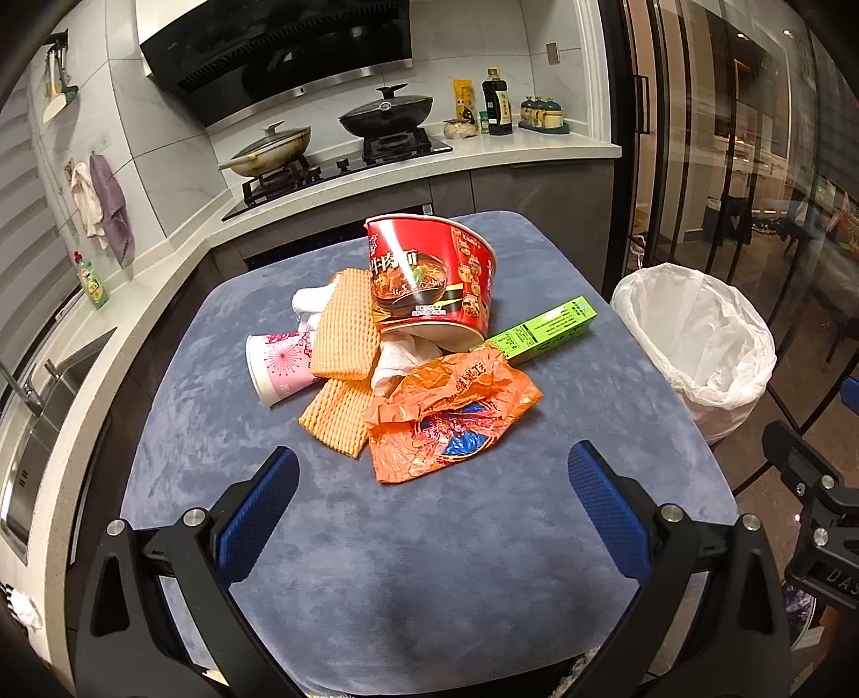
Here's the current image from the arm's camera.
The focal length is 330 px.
Operator: Determine the length of the orange wrapper at (455, 406).
Robot: ~14 cm
Operator: Teleop here, how wide is the orange wrapper at (455, 406) so I can set the jaws?
Robot: ~9 cm
